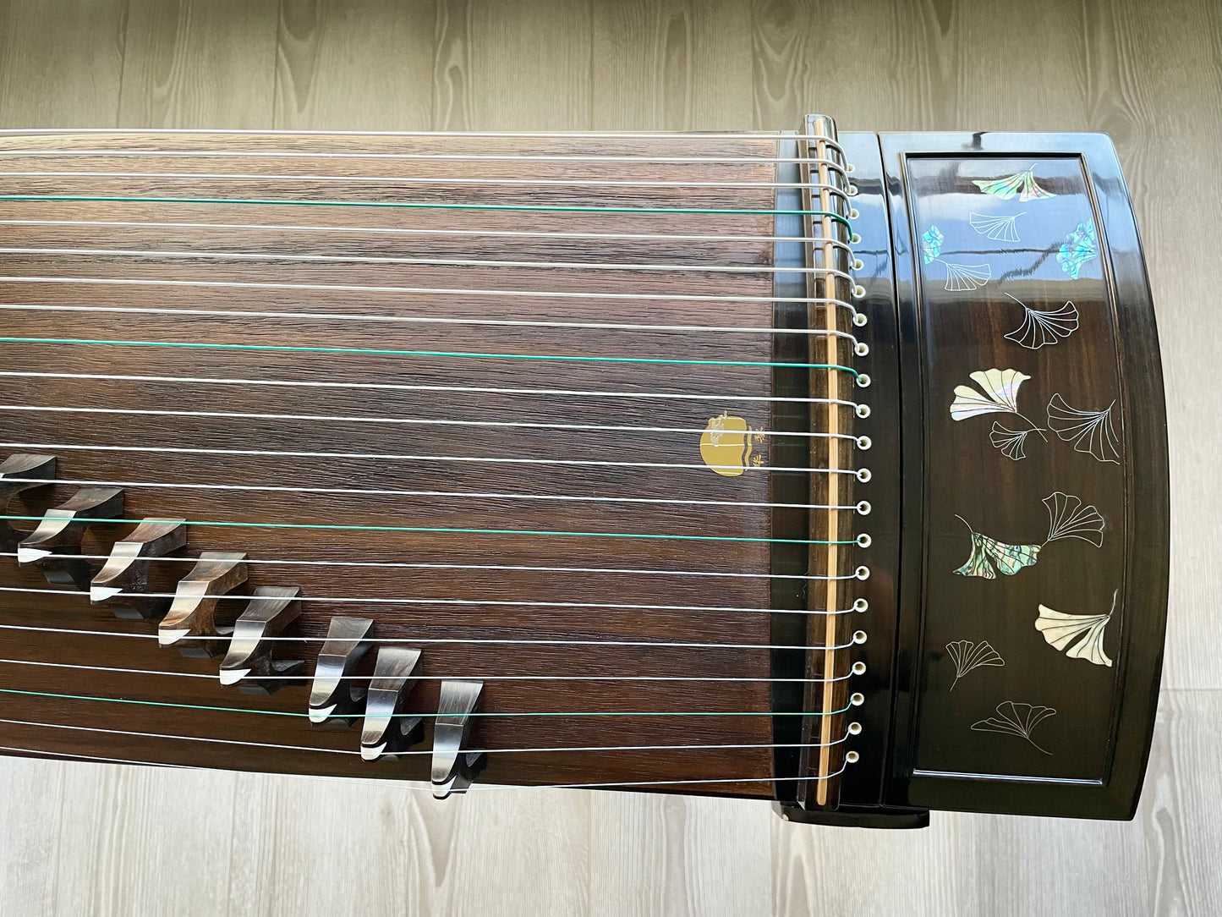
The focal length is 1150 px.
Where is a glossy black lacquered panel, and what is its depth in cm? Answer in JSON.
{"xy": [1026, 477], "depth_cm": 57.1}
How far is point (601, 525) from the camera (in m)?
0.59
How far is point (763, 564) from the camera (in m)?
0.58
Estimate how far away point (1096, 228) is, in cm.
59.3
